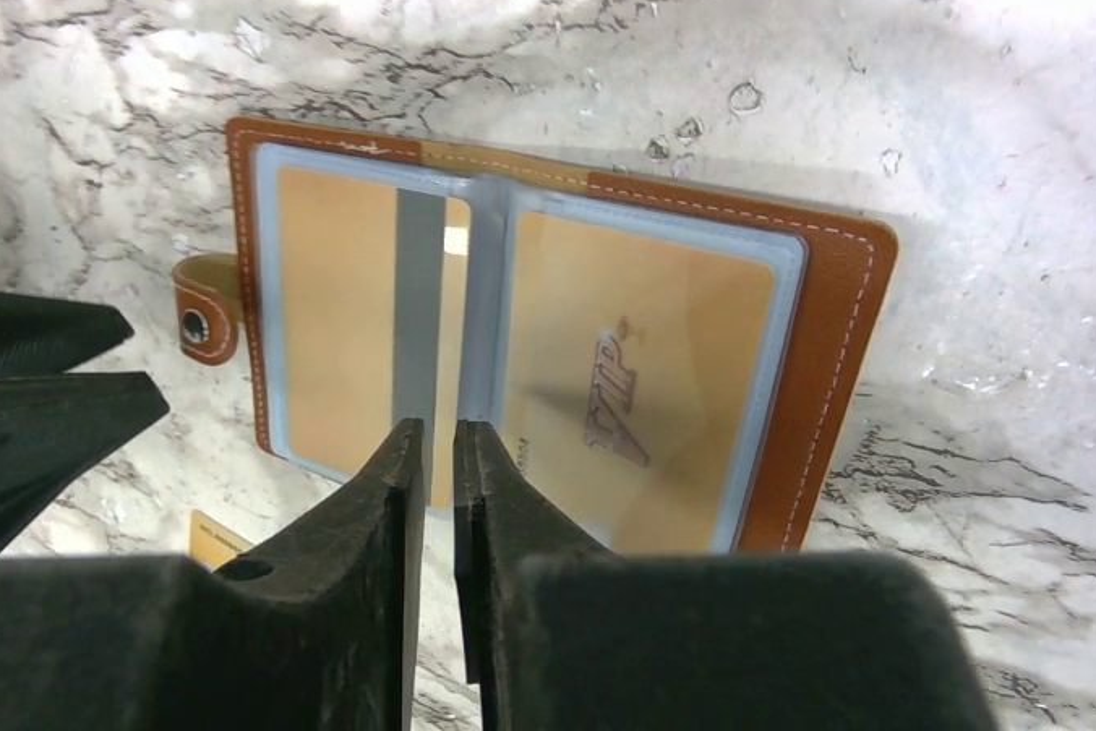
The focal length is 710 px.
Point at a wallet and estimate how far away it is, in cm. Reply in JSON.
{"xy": [620, 313], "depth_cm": 15.2}
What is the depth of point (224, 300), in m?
0.192
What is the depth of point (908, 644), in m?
0.031
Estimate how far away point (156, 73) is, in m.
0.195
